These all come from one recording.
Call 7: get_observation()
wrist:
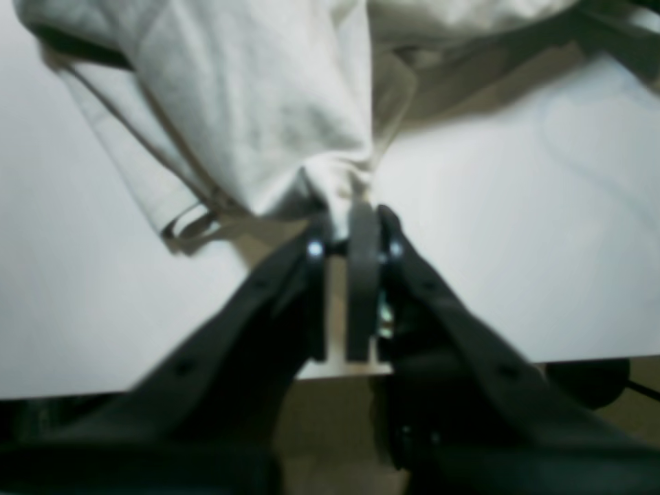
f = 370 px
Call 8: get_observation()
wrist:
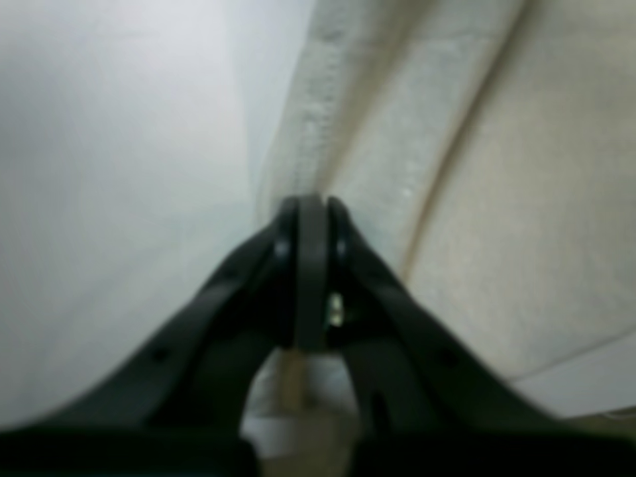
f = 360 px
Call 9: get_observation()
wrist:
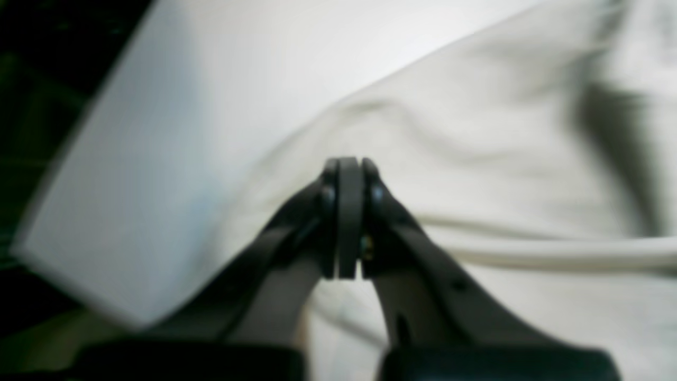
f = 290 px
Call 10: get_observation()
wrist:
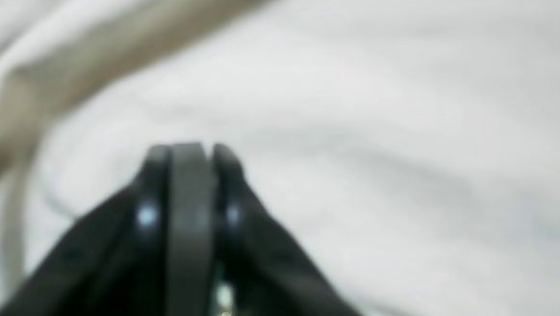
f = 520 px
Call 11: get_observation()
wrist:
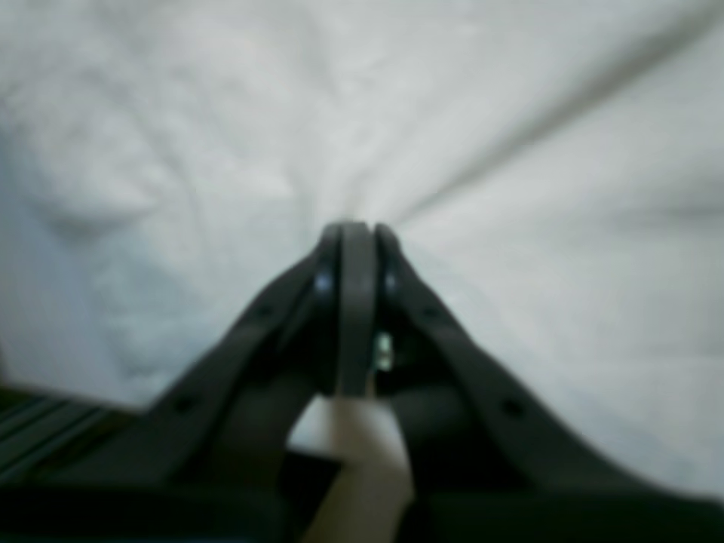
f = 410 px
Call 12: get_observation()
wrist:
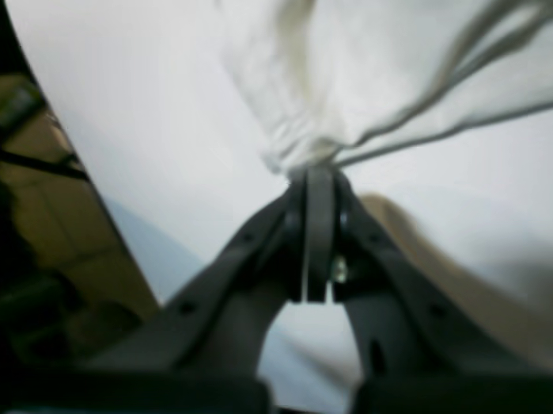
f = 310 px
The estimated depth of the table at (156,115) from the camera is 19 centimetres.
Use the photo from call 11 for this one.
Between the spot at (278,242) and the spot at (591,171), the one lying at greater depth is the spot at (278,242).
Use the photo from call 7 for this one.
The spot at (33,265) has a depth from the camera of 18 centimetres.
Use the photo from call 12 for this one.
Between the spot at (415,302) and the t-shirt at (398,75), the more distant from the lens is the t-shirt at (398,75).
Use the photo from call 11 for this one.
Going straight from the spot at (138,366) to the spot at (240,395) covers 12 centimetres.
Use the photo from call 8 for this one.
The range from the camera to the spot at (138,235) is 12 centimetres.
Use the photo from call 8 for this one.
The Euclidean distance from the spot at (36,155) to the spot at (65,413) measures 9 centimetres.
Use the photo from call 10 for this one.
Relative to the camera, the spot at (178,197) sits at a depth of 10 centimetres.
